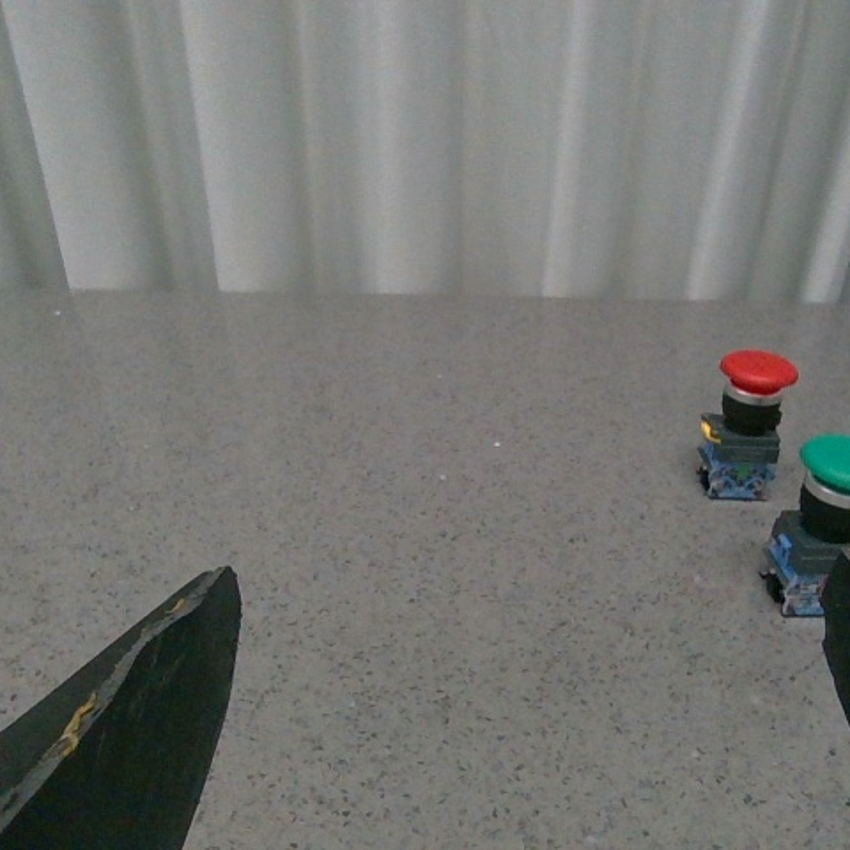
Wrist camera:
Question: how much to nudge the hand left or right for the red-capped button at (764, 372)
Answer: Probably 148 mm right.

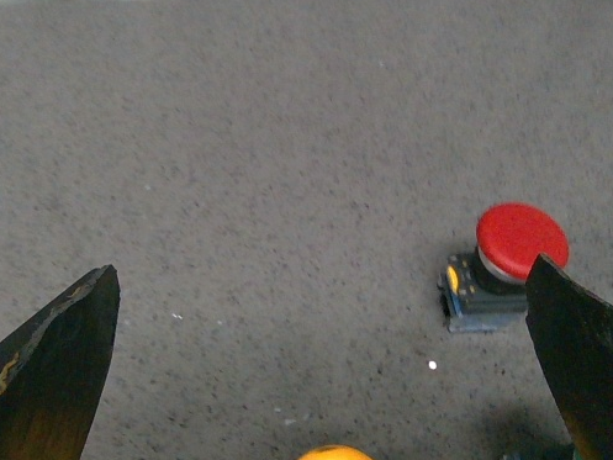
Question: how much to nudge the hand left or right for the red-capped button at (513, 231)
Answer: Probably 98 mm right.

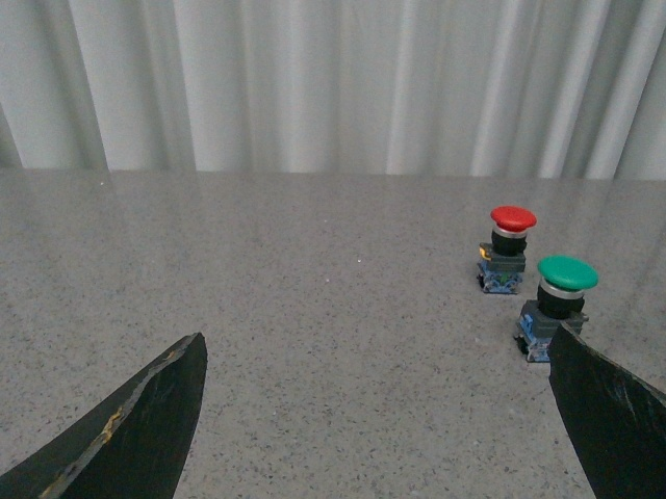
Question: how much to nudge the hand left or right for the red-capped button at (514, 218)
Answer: Probably 148 mm right.

